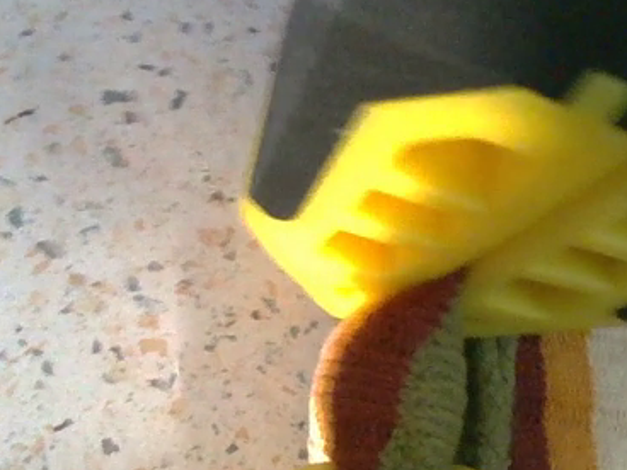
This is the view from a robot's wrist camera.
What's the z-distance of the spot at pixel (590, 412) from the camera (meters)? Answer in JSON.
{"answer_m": 0.114}
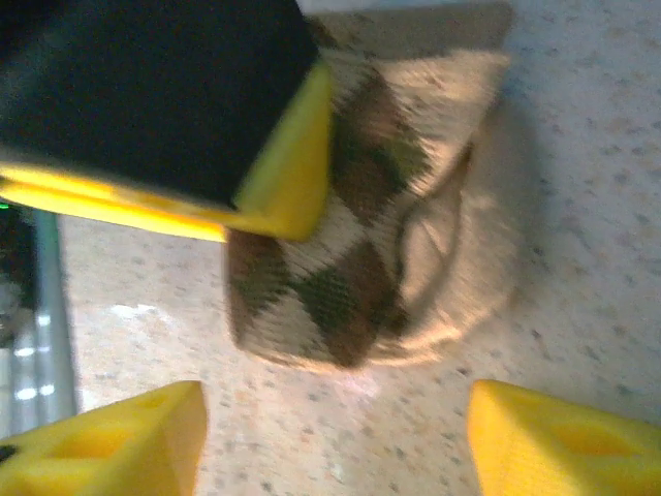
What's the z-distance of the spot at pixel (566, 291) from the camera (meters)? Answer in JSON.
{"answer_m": 0.094}
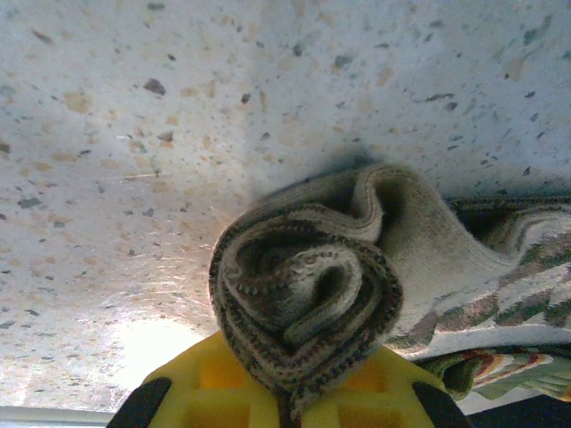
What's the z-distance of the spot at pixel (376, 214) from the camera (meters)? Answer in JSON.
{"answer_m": 0.069}
